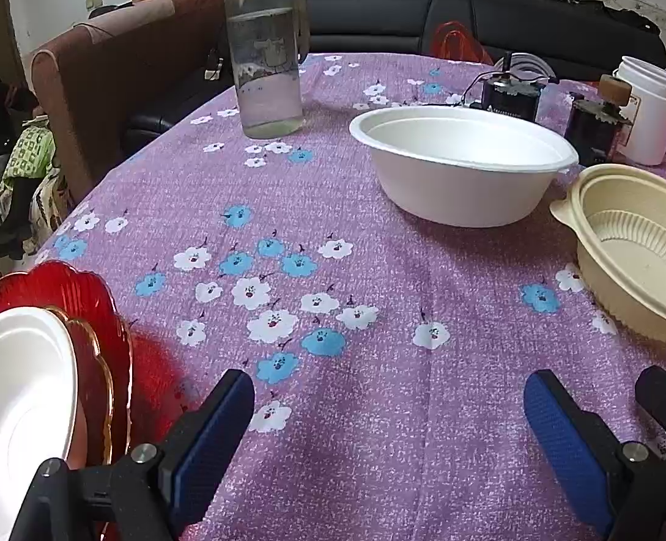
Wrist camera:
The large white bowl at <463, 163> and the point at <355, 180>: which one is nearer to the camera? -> The large white bowl at <463, 163> and the point at <355, 180> differ in depth, and the closer of them is the large white bowl at <463, 163>.
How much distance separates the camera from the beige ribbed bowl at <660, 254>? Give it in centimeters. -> In this image, the depth of the beige ribbed bowl at <660, 254> is roughly 20.1cm.
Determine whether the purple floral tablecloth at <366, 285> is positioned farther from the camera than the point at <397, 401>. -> yes
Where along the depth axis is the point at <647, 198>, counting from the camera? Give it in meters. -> Measured from the camera, the point at <647, 198> is 0.201m away.
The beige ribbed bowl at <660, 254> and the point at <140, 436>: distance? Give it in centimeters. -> Measured point to point, the beige ribbed bowl at <660, 254> and the point at <140, 436> are 35.4cm apart.
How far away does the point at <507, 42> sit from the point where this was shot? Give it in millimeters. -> From where the picture was taken, the point at <507, 42> is about 1063mm away.
